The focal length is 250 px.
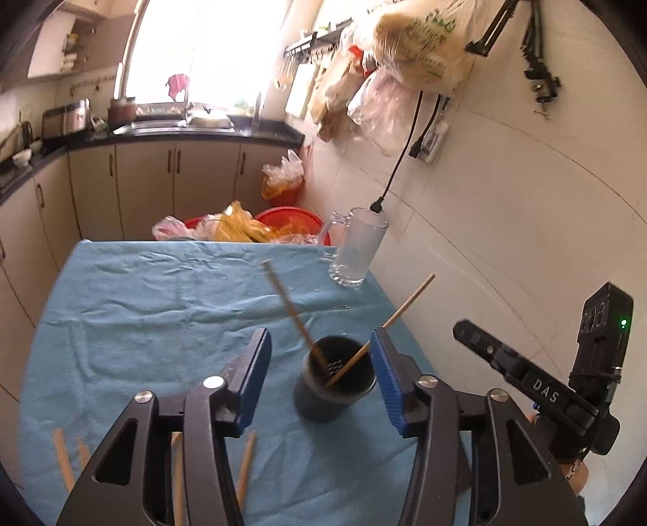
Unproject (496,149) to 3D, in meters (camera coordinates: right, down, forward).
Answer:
(0.352, -0.242, 0.363)

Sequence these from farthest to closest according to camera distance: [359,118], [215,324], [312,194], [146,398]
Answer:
1. [312,194]
2. [359,118]
3. [215,324]
4. [146,398]

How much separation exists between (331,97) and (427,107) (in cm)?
39.3

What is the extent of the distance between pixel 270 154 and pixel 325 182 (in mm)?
450

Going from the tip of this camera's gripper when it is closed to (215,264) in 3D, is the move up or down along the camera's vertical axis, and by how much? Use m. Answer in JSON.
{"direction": "up", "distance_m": 0.045}

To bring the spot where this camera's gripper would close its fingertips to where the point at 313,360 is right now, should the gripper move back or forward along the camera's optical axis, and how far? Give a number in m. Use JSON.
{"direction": "forward", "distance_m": 0.123}

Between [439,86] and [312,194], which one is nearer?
[439,86]

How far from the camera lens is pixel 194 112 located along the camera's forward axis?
114.5cm

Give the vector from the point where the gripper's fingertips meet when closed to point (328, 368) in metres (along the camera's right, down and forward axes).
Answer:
(0.009, 0.082, 0.147)

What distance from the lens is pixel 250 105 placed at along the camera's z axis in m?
1.47

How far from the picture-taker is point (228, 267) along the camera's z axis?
1.503 feet

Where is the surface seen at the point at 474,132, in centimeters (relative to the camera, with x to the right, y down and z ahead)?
(33.0, -29.7, 40.1)

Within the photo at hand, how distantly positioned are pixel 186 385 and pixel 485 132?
0.69 metres

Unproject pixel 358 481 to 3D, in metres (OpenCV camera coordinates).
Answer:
(0.045, 0.261, 0.221)

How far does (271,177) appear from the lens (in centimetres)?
114.9

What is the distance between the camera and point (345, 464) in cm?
23.9

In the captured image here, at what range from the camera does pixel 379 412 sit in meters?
0.31

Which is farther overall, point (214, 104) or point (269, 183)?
point (214, 104)

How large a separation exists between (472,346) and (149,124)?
1.83 meters

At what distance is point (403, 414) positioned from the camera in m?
0.07

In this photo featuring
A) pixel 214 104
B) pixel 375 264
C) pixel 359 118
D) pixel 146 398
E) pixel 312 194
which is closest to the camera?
pixel 146 398

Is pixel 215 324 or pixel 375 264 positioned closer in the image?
pixel 215 324

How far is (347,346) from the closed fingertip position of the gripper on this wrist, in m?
0.16

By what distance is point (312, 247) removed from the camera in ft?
1.96

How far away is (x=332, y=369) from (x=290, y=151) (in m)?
1.05

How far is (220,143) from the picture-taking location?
1.11m

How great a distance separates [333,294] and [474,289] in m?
0.30
